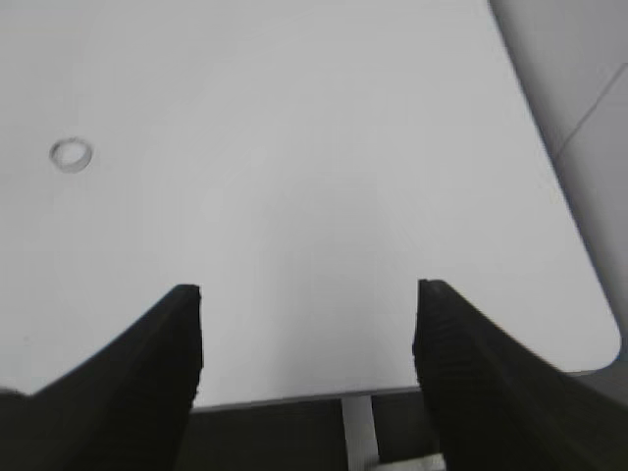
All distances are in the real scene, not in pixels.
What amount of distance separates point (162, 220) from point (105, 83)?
143 millimetres

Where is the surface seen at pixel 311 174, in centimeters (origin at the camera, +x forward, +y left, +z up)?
(38.8, 0.4, 3.5)

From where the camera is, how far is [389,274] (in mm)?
354

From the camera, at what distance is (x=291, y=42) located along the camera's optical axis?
45.0cm

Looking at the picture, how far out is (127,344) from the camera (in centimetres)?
8.8

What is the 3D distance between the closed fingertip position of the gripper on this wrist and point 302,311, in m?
0.221

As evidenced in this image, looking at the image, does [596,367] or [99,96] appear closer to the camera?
[596,367]

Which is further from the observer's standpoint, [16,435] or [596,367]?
[596,367]

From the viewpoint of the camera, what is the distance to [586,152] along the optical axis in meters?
0.425

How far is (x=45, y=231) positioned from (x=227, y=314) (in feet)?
0.491

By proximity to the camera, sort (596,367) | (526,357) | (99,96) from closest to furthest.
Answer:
(526,357) < (596,367) < (99,96)

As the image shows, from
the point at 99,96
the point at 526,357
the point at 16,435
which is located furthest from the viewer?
the point at 99,96

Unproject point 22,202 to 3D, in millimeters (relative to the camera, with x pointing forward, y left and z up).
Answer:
(365, 221, 11)

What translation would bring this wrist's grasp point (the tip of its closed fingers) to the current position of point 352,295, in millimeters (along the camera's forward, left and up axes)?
(224, -27, -31)

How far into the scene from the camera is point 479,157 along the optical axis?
0.402 m

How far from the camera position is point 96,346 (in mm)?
322

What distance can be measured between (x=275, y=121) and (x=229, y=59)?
0.266ft

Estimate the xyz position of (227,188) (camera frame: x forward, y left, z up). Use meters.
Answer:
(0.378, 0.070, 0.023)

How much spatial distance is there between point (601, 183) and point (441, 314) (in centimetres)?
37.9

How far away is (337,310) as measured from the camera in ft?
1.114

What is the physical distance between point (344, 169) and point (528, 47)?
260mm

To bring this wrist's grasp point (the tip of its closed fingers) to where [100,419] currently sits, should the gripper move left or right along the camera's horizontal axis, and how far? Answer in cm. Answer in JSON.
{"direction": "left", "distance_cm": 2.9}

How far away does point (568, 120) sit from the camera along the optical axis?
445 millimetres

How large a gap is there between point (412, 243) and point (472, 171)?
8.6cm

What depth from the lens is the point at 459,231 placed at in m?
0.371

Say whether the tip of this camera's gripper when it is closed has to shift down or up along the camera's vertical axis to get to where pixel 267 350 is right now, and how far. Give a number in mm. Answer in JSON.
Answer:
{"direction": "down", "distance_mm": 64}

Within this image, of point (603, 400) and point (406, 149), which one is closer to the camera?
point (603, 400)
